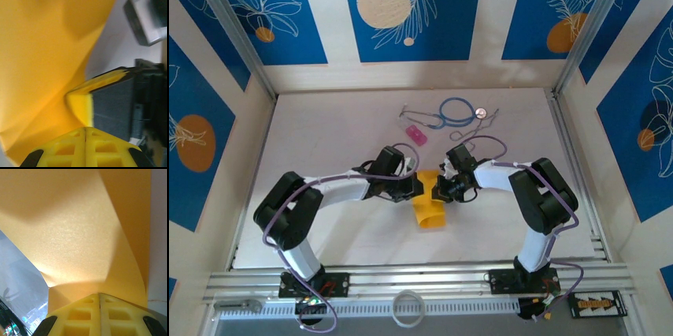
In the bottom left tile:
Aligning the claw with the paper at pixel 74,229 in the tool frame takes 16 millimeters to the left and 46 millimeters up.
Projected onto the approach axis, the distance from the fingertips to the paper at pixel 74,229 comes to 12 millimeters.
